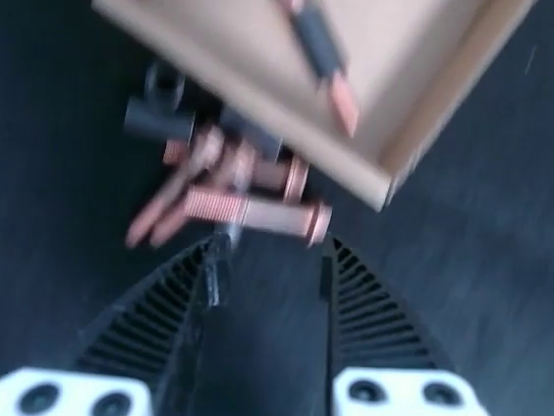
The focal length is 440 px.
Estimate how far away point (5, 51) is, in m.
0.237
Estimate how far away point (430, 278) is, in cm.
24.8
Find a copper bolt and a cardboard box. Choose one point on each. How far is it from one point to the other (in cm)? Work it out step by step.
Copper bolt: pixel (306, 221), depth ≈ 23.1 cm
Cardboard box: pixel (422, 18), depth ≈ 22.5 cm
Gap in the image plane ≈ 11.9 cm
Depth gap = 23.1 - 22.5 = 0.6 cm
Distance = √(gap in the image plane² + depth gap²) = √(11.9² + 0.6²) = 11.9 cm
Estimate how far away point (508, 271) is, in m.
0.245
